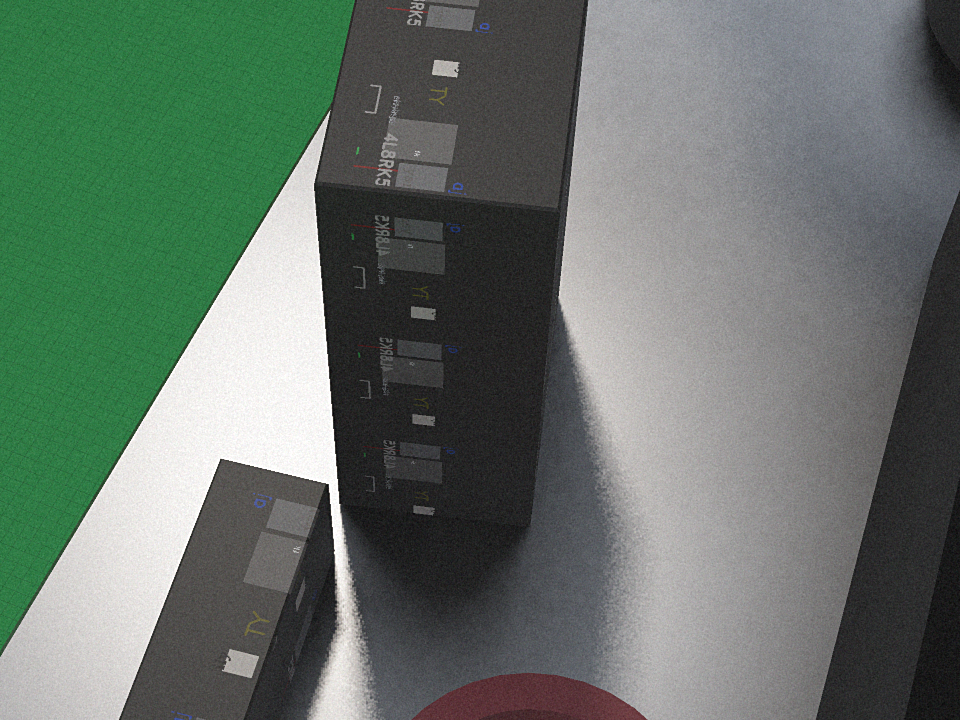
I want to know how far the surface at [473, 499] is from the camera. A rough figure will do. Say it as you would aloud. sixty-two centimetres
I want to know how far the box seen at [446, 248] is from the camera. A rough figure will do. Say it as you would aloud. fifty-one centimetres
I want to know how far the surface at [448, 211] is from the camera. A rough figure will do. Say it as you would aloud. forty-nine centimetres
I want to know how far the surface at [540, 300] is from the camera. A rough figure will do. Say it as you would aloud. fifty-two centimetres
I want to know how far the surface at [272, 231] is from the camera. A rough figure will do. Say it as you would aloud. seventy centimetres
I want to know how far the surface at [350, 229] is from the camera. A rough figure will do. Say it as you would aloud. fifty-one centimetres
What's the difference between how far the surface at [4, 254] is and how far the surface at [742, 409] is from the camera? A rough figure will do. Say it as you would aloud. one hundred nineteen centimetres
